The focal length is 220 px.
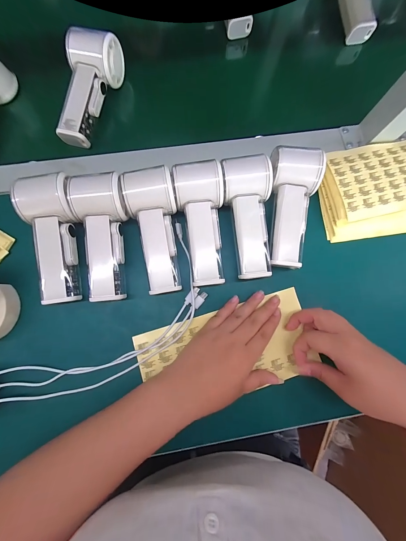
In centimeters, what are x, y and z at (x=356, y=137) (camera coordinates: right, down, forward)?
(22.9, -19.9, 33.6)

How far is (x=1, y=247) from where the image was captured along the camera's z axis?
281mm

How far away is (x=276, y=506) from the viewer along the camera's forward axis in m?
0.174

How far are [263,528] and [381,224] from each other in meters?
0.350

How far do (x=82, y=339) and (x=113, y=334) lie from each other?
0.128ft

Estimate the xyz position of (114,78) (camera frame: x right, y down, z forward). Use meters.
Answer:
(-0.127, -0.276, 0.322)

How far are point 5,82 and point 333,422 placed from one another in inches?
35.40

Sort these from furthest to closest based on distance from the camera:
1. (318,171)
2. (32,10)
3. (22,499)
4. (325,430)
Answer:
(32,10) > (325,430) > (318,171) > (22,499)

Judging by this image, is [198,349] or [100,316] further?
[100,316]

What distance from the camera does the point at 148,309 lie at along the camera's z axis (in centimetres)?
29.6

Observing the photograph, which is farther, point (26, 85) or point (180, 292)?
point (26, 85)

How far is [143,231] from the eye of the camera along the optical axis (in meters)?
0.273

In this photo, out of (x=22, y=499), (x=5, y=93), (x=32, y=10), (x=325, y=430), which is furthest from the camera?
(x=32, y=10)

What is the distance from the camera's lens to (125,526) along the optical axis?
173mm

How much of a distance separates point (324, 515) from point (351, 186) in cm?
34.0

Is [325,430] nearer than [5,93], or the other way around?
[5,93]

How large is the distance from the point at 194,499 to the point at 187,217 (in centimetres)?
26.8

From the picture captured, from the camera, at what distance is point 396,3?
423 millimetres

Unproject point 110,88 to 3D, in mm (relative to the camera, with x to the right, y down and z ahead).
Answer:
(-136, -267, 331)

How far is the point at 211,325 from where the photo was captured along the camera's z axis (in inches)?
10.61

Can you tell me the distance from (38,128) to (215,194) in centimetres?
35.9

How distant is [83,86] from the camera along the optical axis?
0.304 metres

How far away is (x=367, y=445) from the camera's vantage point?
2.609 ft
